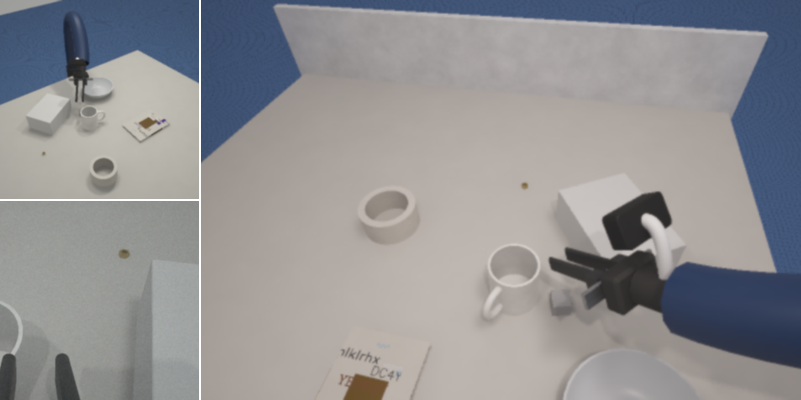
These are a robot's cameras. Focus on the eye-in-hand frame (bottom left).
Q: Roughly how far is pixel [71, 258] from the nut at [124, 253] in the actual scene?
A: 7.4 centimeters
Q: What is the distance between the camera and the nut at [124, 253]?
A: 39.2 centimeters
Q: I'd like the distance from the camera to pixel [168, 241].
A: 42.1 centimeters
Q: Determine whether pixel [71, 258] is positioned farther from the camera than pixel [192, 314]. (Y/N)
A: Y
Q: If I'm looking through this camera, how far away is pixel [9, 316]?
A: 20.9 centimeters
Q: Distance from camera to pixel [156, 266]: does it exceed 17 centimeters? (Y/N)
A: Y
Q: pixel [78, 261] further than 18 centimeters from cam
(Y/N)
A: Y
